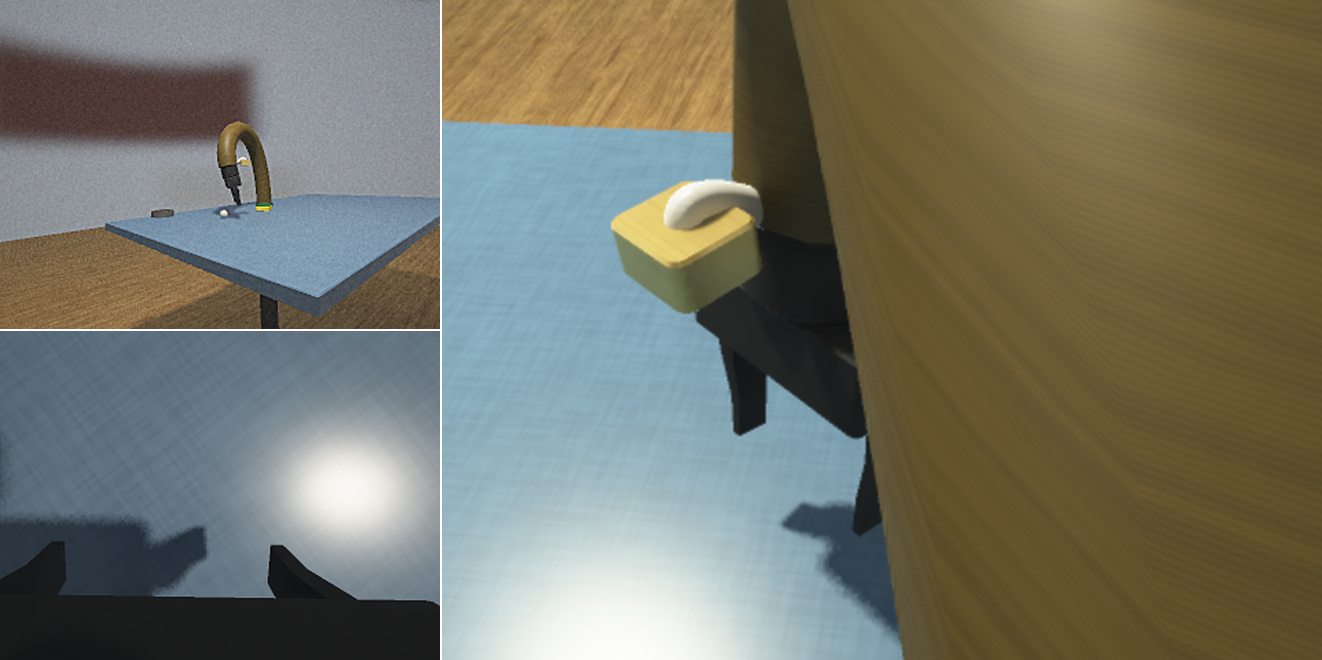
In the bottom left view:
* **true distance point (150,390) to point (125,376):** 0.017 m
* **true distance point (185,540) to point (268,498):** 0.053 m
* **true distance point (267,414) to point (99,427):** 0.096 m
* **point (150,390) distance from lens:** 0.196 m
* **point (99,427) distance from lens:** 0.193 m
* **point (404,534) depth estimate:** 0.216 m
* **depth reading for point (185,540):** 0.201 m
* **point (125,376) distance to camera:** 0.193 m
